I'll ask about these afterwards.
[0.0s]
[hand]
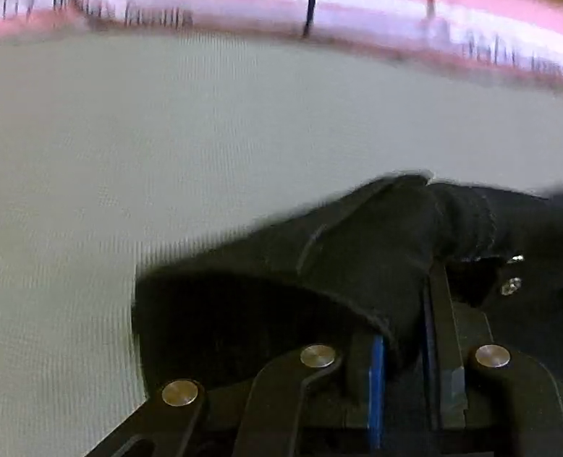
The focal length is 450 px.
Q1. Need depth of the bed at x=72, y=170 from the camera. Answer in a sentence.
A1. In camera coordinates, the bed at x=72, y=170 has a depth of 304 mm.

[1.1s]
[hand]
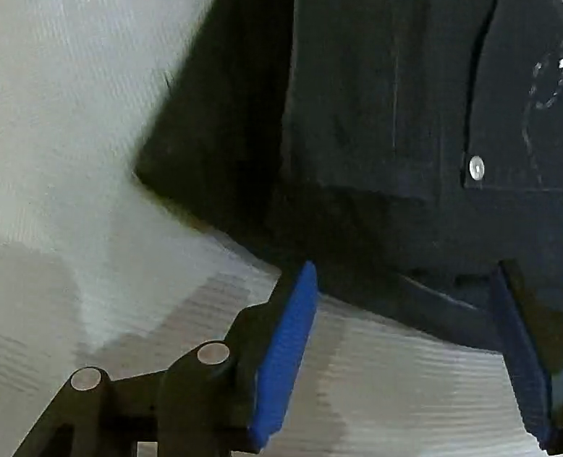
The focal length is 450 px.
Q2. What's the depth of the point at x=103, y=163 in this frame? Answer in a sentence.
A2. Looking through the camera, the point at x=103, y=163 is about 156 mm away.

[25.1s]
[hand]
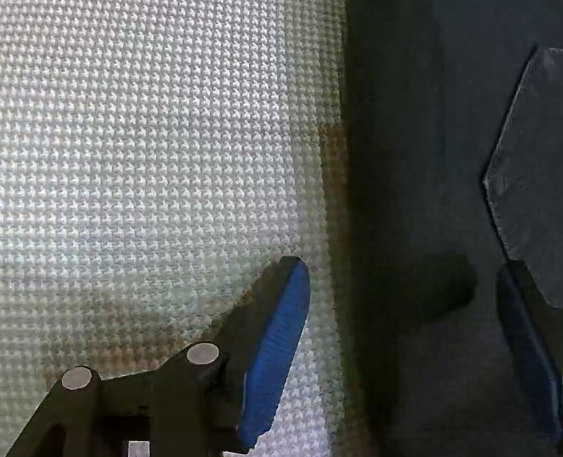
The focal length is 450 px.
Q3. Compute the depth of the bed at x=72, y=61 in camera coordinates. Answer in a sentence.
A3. The distance from the camera to the bed at x=72, y=61 is 118 mm.

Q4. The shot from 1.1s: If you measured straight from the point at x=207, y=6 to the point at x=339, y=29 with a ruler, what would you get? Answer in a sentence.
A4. A string stretched from the point at x=207, y=6 to the point at x=339, y=29 would measure 66 mm.

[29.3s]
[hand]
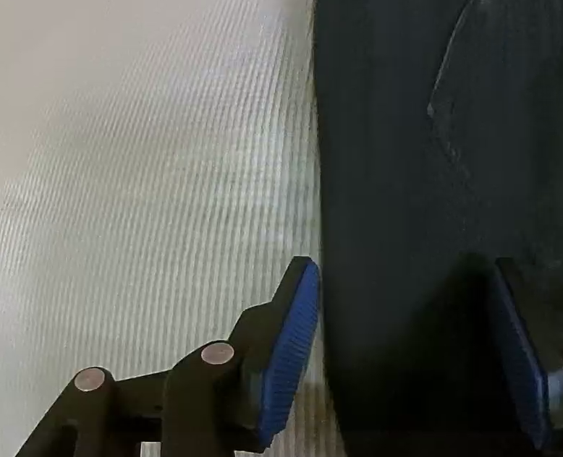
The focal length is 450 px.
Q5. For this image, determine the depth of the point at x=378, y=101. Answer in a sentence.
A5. The depth of the point at x=378, y=101 is 132 mm.

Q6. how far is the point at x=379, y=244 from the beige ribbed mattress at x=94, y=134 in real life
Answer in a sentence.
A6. The 3D distance between the beige ribbed mattress at x=94, y=134 and the point at x=379, y=244 comes to 145 mm.

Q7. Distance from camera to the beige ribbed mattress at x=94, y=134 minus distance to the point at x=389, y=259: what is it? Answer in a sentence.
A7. Depth-wise, the beige ribbed mattress at x=94, y=134 exceeds the point at x=389, y=259 by 76 mm.

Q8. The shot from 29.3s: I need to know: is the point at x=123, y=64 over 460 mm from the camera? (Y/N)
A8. N

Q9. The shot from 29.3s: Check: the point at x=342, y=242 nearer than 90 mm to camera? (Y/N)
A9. N

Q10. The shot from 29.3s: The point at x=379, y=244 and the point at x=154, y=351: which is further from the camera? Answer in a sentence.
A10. Seen from the camera, of the point at x=379, y=244 and the point at x=154, y=351 the further one is the point at x=154, y=351.

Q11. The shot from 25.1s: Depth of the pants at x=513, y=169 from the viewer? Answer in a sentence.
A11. The camera sees the pants at x=513, y=169 at a depth of 129 mm.

